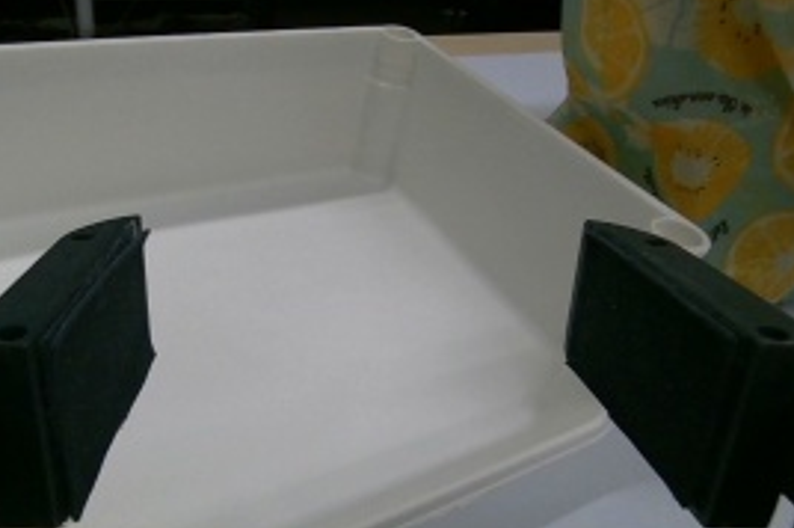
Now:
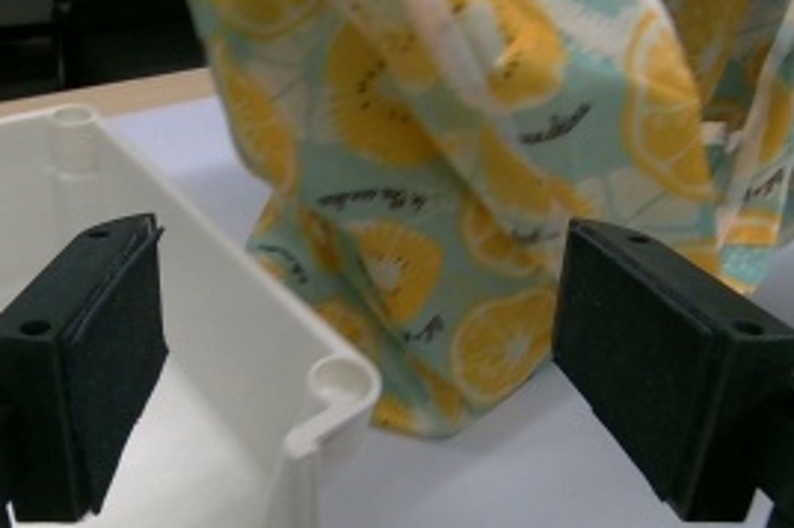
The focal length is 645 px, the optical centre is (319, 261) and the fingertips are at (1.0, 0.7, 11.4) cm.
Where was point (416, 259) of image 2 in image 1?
[728, 161]
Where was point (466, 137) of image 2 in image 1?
out of view
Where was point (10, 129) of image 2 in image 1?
[338, 38]
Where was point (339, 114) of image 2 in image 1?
[701, 26]
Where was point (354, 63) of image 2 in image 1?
out of view
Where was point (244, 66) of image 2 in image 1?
out of view
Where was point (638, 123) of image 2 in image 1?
out of view
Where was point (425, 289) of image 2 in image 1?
[724, 191]
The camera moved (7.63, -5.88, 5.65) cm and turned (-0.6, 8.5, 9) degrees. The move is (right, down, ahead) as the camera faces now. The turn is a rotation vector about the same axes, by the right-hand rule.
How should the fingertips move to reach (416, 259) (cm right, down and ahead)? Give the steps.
Match in image 1: (728, 161)
Lens distortion: small
Corrected for the turn = (728, 161) rotated by (0.6, -8.5, -9) degrees = (587, 111)
Disparity in x = 587 - 416 = 171 px
Pixels from centre = 587 - 319 = 268 px
Depth = (focal length × move right - pixels from centre × move ahead) / disparity = (645 × 7.63 - 268 × 5.65) / 171 = (4921.35 - 1514.2) / 171 = 3407.15 / 171 = 19.9 cm
Right of the camera = (x - centre x) × depth / focal length = (416 - 319) × 19.9 / 645 = 3.0 cm
Down from the camera = (y - centre y) × depth / focal length = (259 - 261) × 19.9 / 645 = -0.1 cm
From the fingertips = (right, down, depth) - fingertips = (3.0, -0.1, 19.9) - (1.0, 0.7, 11.4) = (2.0, -0.8, 8.5) cm
Between the fingers? no
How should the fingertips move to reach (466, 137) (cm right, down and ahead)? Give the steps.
Match in image 1: out of view, so can't triangulate
Depth ≈ 16.0 cm
Right of the camera = (x - centre x) × depth / focal length = (466 - 319) × 16.0 / 645 = 3.6 cm
Down from the camera = (y - centre y) × depth / focal length = (137 - 261) × 16.0 / 645 = -3.1 cm
From the fingertips = (right, down, depth) - fingertips = (3.6, -3.1, 16.0) - (1.0, 0.7, 11.4) = (2.6, -3.8, 4.6) cm
Between the fingers? no
